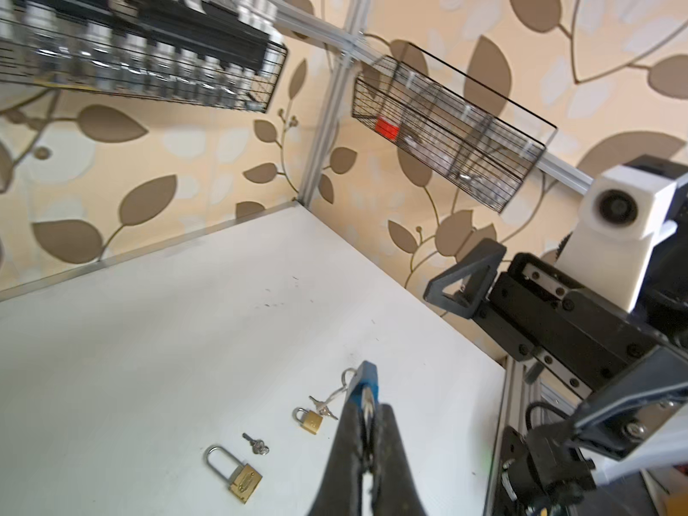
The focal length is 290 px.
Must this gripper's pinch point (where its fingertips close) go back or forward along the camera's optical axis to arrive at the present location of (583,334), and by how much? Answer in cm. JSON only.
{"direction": "forward", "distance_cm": 8.5}

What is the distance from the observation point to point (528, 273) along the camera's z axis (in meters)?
0.216

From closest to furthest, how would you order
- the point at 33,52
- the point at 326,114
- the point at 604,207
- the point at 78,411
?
the point at 604,207 → the point at 33,52 → the point at 78,411 → the point at 326,114

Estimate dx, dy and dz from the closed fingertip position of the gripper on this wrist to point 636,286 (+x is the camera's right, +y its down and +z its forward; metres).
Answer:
(0.175, -0.034, 0.069)

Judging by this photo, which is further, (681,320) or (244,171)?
(244,171)

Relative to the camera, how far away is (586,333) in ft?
0.566

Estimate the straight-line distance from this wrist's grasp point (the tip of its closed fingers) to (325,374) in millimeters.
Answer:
442

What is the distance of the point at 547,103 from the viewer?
524 millimetres

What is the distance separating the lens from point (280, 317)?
565 mm

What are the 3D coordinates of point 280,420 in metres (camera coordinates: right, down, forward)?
(-0.092, 0.225, 0.434)

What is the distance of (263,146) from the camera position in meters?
0.696

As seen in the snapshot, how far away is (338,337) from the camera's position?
57.7 centimetres

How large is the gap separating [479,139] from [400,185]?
227 mm

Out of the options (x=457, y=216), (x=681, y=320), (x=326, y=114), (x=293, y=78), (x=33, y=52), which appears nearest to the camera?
(x=681, y=320)

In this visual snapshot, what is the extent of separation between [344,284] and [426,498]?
1.337 feet

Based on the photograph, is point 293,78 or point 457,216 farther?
point 457,216

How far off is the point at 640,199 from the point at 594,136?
0.512m

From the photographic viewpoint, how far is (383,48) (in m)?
0.668

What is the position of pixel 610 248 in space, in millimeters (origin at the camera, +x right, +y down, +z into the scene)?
(170, -6, 168)

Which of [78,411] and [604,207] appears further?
[78,411]

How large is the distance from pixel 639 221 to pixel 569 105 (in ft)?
1.692

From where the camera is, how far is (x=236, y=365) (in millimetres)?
472

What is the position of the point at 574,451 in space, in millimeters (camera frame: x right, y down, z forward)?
(328, 257, 378)

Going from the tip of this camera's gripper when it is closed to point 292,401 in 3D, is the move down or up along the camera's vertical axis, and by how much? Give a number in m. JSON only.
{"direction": "down", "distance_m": 0.160}

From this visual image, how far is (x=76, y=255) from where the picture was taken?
51.3 centimetres

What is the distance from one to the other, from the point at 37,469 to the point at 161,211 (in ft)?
1.273

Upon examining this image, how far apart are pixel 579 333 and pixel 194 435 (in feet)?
1.453
